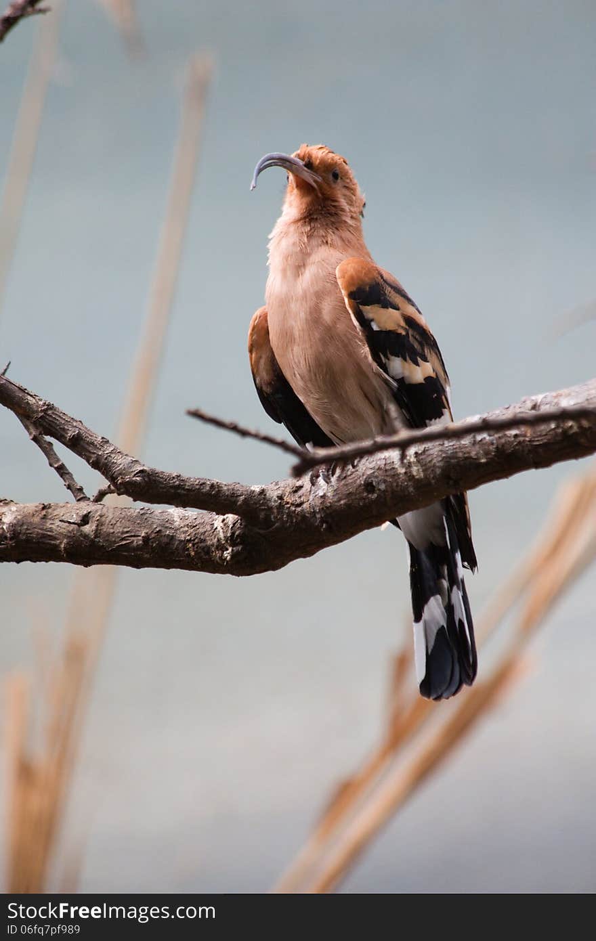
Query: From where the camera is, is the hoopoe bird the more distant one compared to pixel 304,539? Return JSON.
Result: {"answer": true}
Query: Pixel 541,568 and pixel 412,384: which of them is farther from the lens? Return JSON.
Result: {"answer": "pixel 541,568"}
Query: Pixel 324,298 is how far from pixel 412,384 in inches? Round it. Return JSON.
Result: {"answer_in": 2}
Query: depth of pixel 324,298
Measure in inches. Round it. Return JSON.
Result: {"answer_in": 23}
